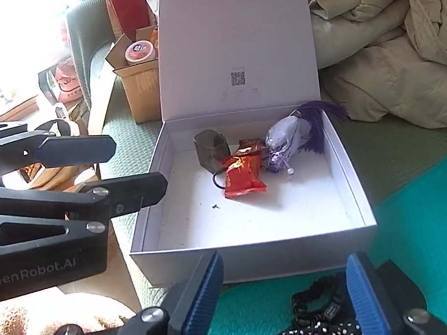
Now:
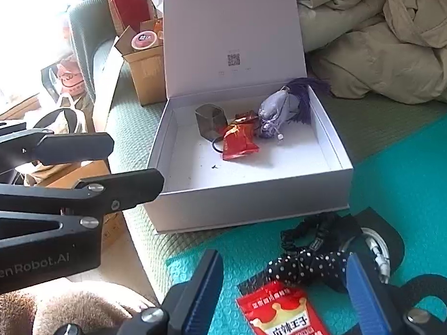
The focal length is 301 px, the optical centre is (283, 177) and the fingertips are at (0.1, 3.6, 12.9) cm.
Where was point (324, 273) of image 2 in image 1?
out of view
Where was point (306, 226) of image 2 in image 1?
[320, 287]
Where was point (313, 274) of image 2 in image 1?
out of view
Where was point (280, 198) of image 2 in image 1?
[291, 252]
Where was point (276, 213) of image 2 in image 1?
[286, 268]
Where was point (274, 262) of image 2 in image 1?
out of view
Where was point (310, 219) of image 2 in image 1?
[325, 279]
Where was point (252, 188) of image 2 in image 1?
[260, 245]
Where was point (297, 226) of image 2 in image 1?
[310, 287]
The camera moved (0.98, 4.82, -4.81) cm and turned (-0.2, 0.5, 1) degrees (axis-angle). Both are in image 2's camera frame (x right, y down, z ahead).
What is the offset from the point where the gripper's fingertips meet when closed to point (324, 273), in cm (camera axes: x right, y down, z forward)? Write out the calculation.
In image 1: out of view, so can't triangulate
Estimated depth ≈ 25.5 cm
Right of the camera ≈ 3.6 cm
Down from the camera ≈ 8.5 cm
Offset = (right, down, depth) − fingertips = (3.6, 8.5, 25.5) − (0.1, 3.6, 12.9) = (3.5, 4.9, 12.6) cm
Would the fingertips close on that exact spot? no
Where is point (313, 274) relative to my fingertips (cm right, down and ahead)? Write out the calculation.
In image 1: out of view, so can't triangulate
Estimated depth ≈ 25.5 cm
Right of the camera ≈ 2.6 cm
Down from the camera ≈ 8.5 cm
Offset = (right, down, depth) − fingertips = (2.6, 8.5, 25.5) − (0.1, 3.6, 12.9) = (2.5, 4.9, 12.6) cm
Would the fingertips close on that exact spot? no
